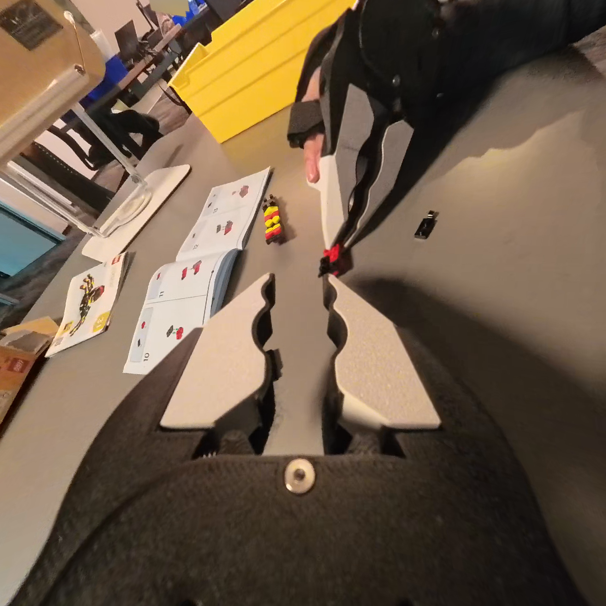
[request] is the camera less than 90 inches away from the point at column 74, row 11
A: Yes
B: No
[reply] B
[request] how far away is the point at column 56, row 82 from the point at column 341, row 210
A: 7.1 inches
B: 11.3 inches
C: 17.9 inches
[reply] C
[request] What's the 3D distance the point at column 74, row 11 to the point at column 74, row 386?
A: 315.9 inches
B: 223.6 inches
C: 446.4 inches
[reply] A
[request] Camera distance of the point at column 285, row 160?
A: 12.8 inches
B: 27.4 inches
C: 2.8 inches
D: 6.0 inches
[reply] A
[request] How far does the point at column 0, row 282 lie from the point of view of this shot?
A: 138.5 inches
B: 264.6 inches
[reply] A
